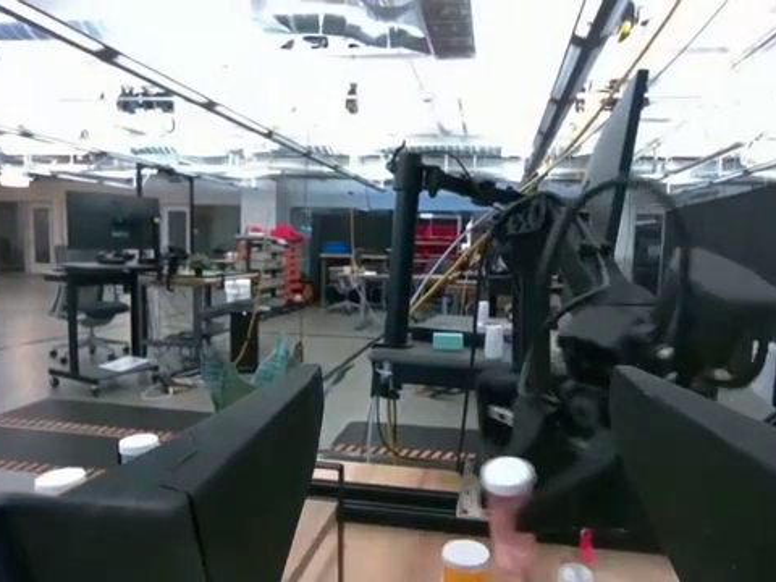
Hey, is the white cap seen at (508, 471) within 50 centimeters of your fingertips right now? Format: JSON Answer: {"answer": true}
